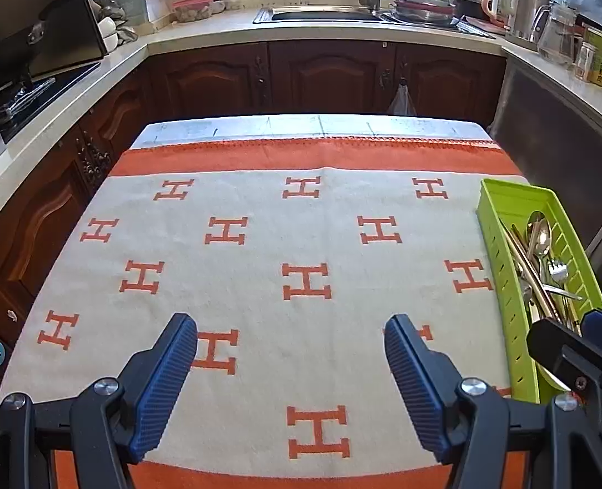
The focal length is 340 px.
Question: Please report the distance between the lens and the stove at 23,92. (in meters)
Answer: 0.541 meters

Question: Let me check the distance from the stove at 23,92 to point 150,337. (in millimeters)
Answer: 715 millimeters

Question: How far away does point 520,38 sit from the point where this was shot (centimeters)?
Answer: 83.3 centimeters

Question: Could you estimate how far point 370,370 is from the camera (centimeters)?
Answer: 27.1 centimeters

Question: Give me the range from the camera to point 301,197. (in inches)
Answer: 16.9 inches

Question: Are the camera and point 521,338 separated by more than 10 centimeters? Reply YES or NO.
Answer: YES

